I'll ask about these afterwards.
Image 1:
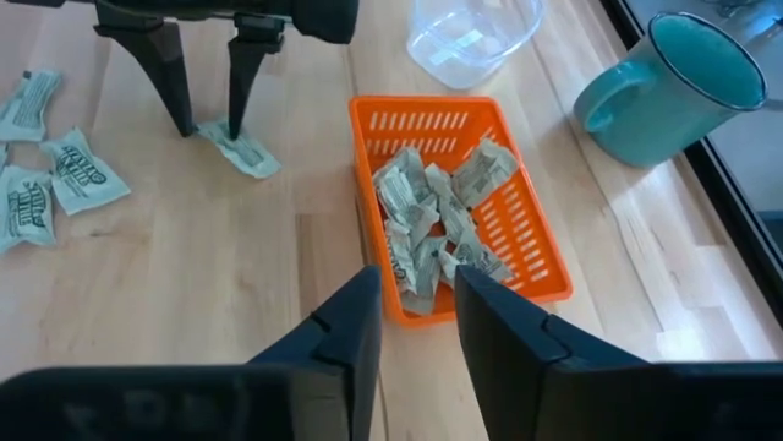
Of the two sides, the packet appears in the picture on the left.
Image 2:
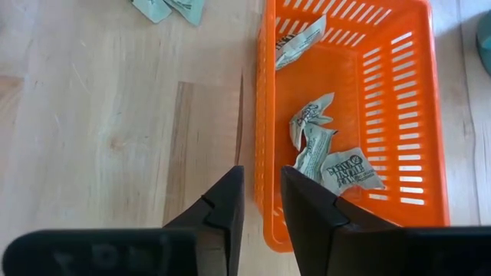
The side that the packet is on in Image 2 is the right.
